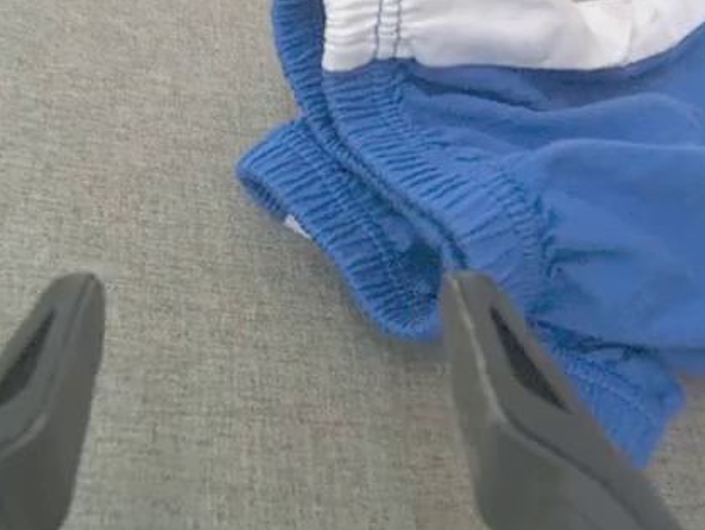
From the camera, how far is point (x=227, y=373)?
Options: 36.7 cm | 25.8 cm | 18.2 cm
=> 18.2 cm
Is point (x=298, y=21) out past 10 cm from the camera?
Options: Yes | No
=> Yes
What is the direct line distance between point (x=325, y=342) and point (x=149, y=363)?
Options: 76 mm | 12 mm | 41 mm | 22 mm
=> 41 mm
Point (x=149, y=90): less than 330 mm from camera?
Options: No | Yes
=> Yes
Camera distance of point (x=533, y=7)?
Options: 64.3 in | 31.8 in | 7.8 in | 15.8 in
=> 7.8 in
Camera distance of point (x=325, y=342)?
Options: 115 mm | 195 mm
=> 195 mm
